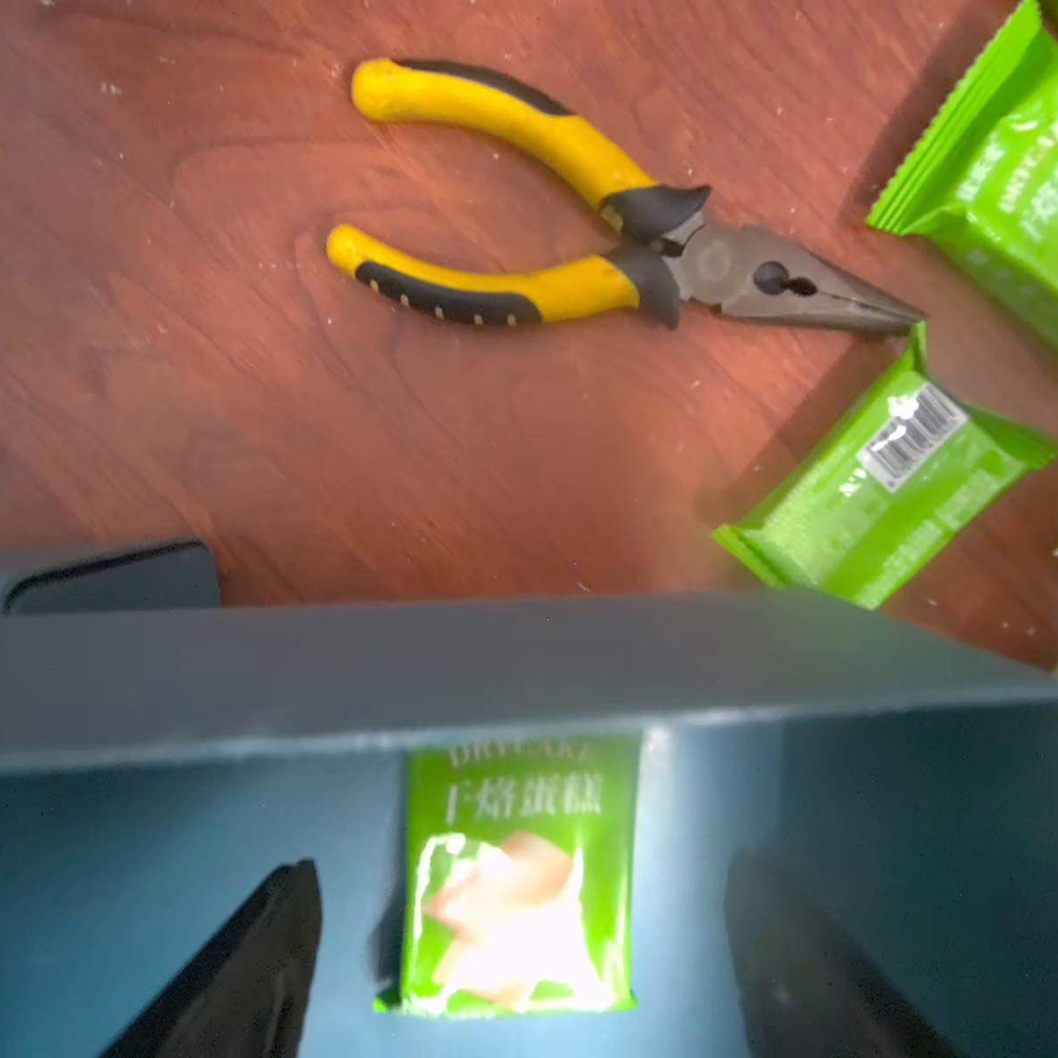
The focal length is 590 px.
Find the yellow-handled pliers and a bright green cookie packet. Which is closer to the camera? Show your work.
Yellow-handled pliers: pixel (748, 273), depth ≈ 15.8 cm
Bright green cookie packet: pixel (518, 828), depth ≈ 13.8 cm
Compare the depths: 13.8 < 15.8
Closer: bright green cookie packet
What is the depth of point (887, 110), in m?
0.154
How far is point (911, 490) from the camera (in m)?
0.165
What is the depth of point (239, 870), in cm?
14.6
